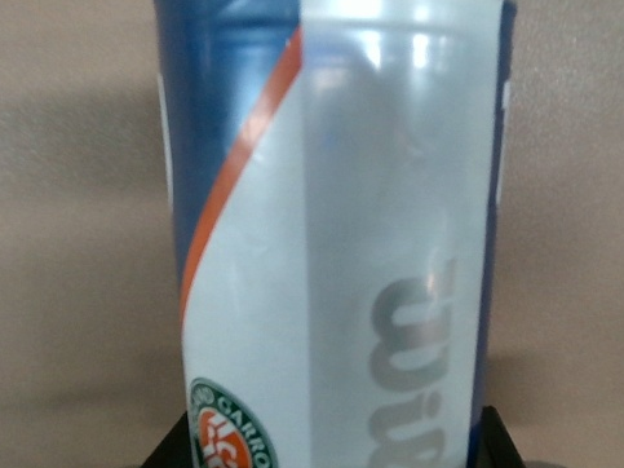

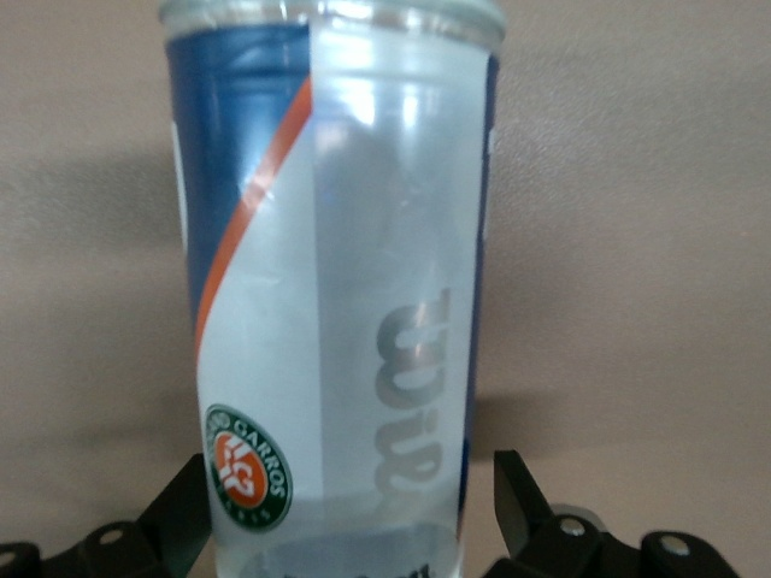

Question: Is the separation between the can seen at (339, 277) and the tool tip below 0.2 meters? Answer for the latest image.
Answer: yes

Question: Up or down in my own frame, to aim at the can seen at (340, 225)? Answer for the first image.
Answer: up

